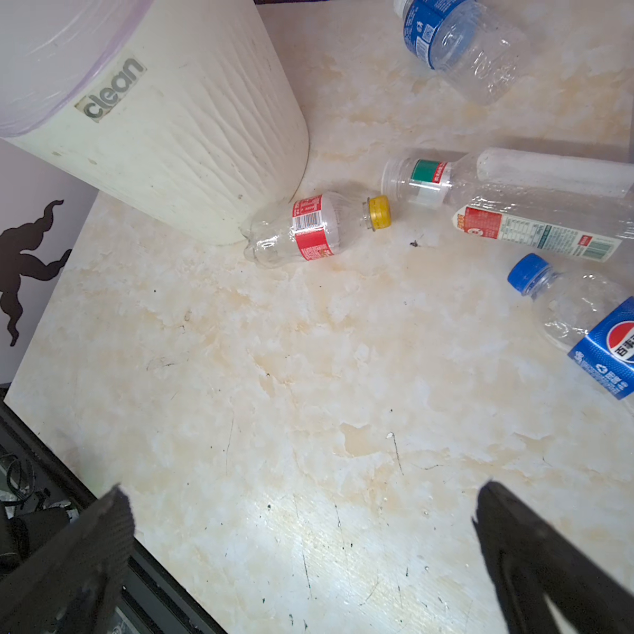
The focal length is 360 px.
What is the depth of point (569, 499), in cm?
27.5
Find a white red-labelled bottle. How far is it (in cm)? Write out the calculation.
Position in the image: (308, 230)
Opposite edges: (247, 245), (389, 208)
Size in pixels = sqrt((389 - 247)^2 + (245 - 208)^2) = 147 px
Physical size: about 15.4 cm
Depth = focal length * physical size / size in pixels = 360 * 15.4 / 147 = 37.7 cm
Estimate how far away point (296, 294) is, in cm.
41.2
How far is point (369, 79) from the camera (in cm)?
44.3
